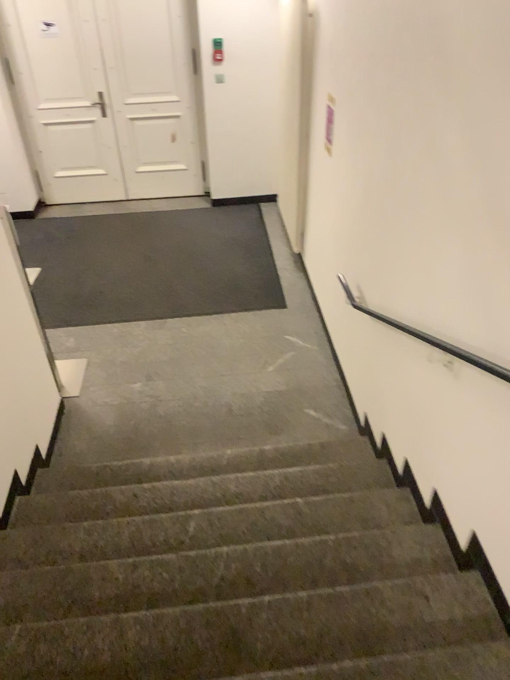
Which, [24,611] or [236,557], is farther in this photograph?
[236,557]

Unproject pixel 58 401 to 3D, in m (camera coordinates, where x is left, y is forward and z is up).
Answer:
(1.32, 3.79, -0.46)

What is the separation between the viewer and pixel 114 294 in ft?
15.8

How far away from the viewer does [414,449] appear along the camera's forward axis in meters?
2.49

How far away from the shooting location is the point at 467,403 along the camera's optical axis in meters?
1.94

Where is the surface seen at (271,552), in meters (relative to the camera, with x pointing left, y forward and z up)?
(-0.07, 2.30, -0.90)

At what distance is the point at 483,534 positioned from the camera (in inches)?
74.4

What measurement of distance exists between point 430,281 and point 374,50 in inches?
46.0

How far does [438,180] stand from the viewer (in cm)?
205

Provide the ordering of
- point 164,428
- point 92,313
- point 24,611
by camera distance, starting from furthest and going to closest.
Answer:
point 92,313 > point 164,428 > point 24,611

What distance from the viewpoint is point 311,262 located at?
15.3 ft

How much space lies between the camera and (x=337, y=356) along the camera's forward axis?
3.85 m

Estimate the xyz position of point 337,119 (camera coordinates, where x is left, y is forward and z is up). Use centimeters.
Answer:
(-48, 321, 122)

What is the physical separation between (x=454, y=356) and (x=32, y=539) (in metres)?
1.97

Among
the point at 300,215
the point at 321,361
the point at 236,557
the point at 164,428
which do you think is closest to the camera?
the point at 236,557

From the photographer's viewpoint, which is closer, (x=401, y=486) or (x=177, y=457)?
(x=401, y=486)

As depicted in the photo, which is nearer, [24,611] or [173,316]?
[24,611]

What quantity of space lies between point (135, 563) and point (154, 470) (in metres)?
0.84

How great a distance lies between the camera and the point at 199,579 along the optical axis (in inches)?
84.6

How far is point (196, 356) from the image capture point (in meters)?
4.17

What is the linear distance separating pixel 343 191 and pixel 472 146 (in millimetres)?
1570

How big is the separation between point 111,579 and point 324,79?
3.14m

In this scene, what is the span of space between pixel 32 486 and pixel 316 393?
1.85 m
